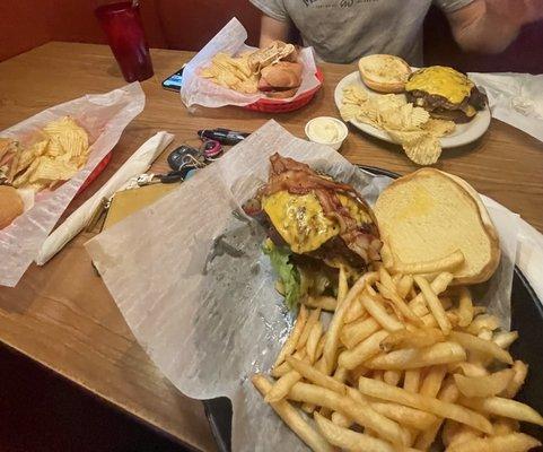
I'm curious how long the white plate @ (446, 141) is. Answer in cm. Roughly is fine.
19
